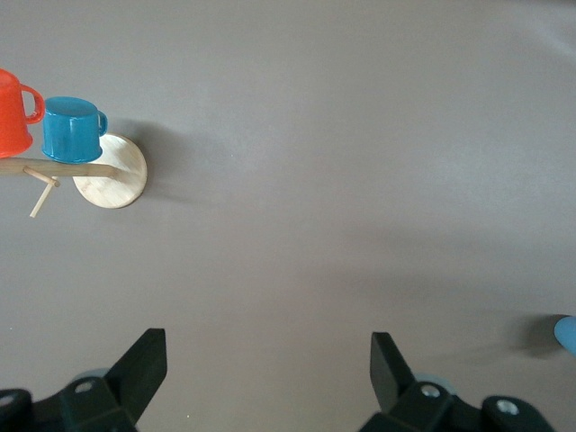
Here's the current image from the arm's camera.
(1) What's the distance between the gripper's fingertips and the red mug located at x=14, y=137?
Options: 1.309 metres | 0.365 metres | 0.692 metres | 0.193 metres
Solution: 0.365 metres
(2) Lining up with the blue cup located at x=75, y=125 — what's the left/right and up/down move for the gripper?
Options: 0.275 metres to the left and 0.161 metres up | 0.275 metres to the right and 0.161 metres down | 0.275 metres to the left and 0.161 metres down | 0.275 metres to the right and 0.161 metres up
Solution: 0.275 metres to the left and 0.161 metres up
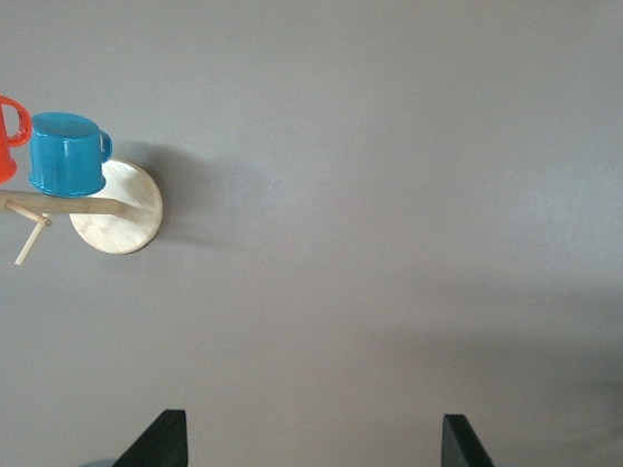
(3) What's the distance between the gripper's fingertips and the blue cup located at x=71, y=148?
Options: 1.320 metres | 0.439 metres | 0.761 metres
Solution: 0.439 metres
